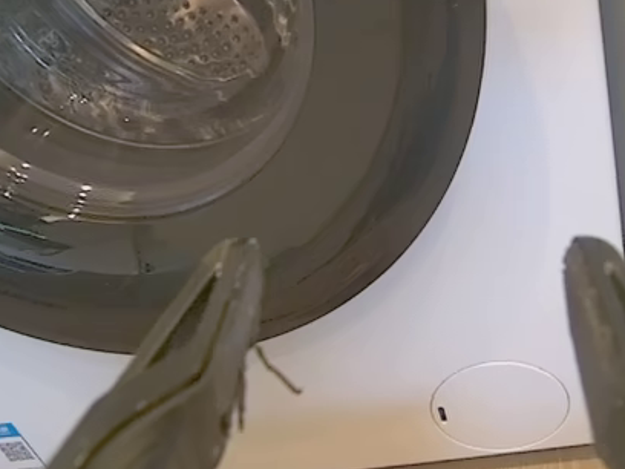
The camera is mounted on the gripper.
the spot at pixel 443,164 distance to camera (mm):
427
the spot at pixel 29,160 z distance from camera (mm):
537
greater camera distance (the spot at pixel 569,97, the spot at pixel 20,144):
spot at pixel 20,144
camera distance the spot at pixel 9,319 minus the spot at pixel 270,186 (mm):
79
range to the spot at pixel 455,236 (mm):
511
